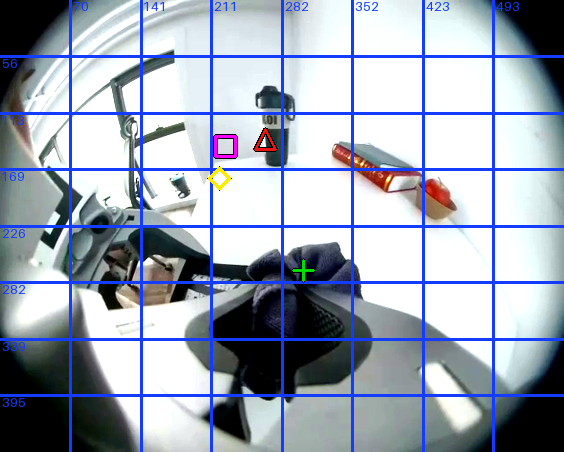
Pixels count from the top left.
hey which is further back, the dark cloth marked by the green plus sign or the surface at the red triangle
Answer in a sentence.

My answer is the surface at the red triangle.

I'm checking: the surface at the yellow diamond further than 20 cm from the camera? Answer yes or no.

yes

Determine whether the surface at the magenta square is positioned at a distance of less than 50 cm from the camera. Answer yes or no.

no

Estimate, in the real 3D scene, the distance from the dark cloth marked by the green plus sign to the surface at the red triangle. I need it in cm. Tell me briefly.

Approximately 36.3 cm.

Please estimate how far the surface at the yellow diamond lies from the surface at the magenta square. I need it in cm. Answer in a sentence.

I get 117.5 cm.

